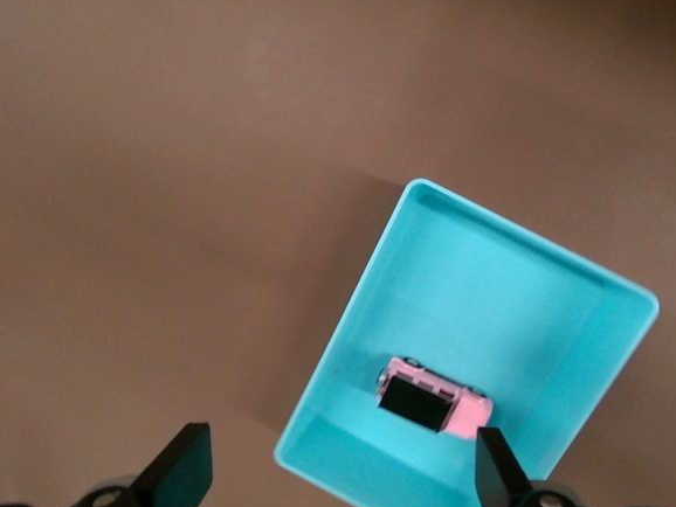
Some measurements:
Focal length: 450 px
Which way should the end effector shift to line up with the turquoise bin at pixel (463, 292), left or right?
right
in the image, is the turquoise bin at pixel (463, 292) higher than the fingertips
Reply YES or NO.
YES
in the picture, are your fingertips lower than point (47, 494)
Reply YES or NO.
NO
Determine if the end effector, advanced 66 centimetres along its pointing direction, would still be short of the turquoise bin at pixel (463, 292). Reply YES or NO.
NO
